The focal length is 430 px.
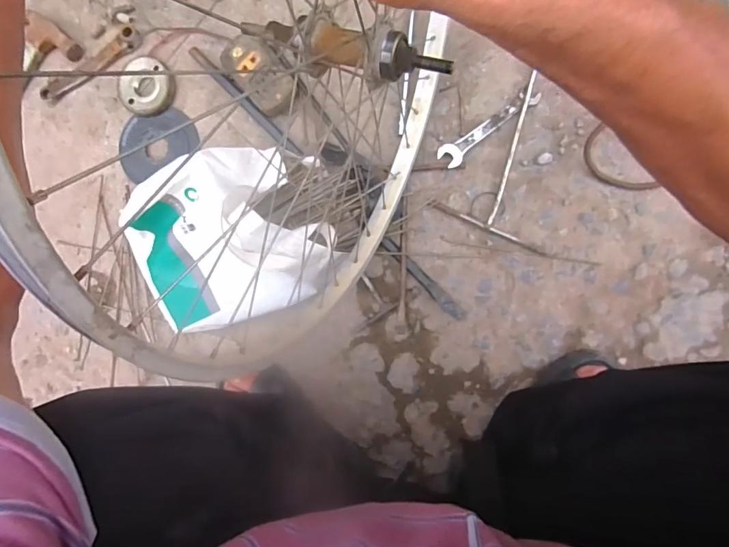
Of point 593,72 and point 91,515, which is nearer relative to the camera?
point 593,72

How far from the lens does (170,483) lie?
0.287 metres

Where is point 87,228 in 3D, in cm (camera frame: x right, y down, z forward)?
(-45.7, -7.4, 70.5)

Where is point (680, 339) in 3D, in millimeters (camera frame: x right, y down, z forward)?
(433, 91, 595)

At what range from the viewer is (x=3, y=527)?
182 mm

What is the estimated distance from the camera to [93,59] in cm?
66.5

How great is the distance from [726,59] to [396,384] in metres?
0.547

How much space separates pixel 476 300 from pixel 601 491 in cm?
33.3

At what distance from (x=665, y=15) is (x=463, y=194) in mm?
453

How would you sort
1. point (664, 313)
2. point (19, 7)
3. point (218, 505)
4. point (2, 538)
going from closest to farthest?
point (2, 538) < point (19, 7) < point (218, 505) < point (664, 313)

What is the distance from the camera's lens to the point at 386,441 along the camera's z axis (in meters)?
0.655

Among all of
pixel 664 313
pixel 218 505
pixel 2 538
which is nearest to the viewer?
pixel 2 538

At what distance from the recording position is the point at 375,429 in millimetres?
653

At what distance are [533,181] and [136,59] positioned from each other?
24.53 inches

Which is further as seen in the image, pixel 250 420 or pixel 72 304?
pixel 250 420

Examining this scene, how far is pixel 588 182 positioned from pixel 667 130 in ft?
1.461

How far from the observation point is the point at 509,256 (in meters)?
0.622

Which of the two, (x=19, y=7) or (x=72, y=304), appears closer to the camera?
(x=72, y=304)

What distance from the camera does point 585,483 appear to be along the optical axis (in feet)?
1.095

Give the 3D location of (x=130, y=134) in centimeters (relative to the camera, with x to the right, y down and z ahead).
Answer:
(-36.6, -21.6, 67.2)

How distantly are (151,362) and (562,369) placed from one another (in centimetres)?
53.9

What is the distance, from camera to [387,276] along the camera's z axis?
643 millimetres

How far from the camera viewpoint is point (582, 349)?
2.004ft
